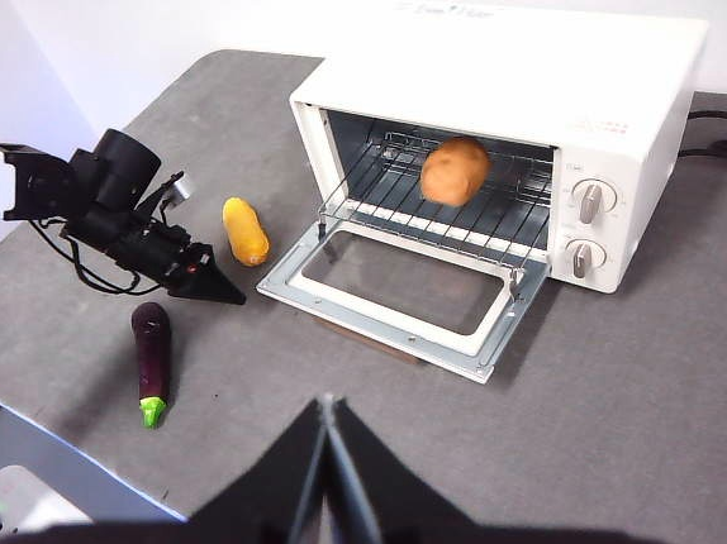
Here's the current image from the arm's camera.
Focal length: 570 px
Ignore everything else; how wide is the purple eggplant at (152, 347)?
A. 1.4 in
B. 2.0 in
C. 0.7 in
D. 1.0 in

A

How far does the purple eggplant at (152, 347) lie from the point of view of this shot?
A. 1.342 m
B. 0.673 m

B

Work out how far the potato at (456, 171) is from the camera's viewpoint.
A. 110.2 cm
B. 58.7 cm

B

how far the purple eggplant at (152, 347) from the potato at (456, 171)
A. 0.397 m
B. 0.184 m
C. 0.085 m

A

